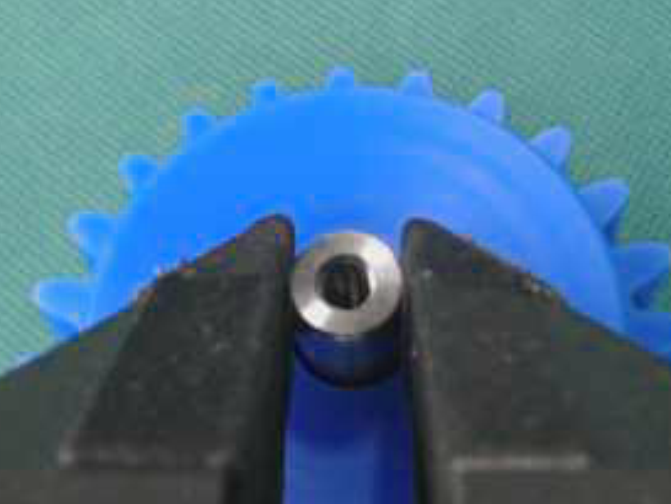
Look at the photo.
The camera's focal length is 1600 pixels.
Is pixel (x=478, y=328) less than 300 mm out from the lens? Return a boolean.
True
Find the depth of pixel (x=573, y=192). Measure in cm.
17.8 cm
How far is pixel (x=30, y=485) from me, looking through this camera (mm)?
92 mm
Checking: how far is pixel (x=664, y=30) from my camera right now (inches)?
9.3 in
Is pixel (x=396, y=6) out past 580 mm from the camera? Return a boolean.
False
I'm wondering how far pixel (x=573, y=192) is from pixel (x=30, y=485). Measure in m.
0.098 m
